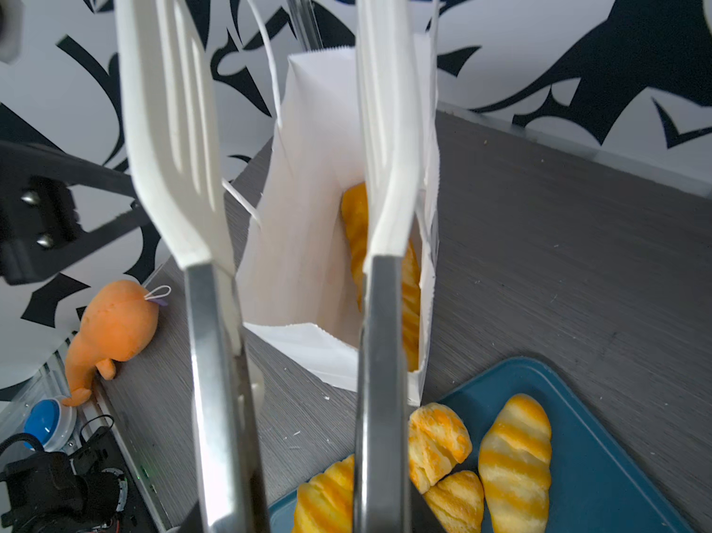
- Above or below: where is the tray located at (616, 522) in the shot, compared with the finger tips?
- below
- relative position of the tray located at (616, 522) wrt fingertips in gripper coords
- 0.277 m right; 0.217 m down; 0.100 m forward
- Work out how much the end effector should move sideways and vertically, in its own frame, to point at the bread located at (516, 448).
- 0.197 m right; 0.176 m down
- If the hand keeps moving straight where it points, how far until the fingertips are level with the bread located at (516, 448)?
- 0.139 m
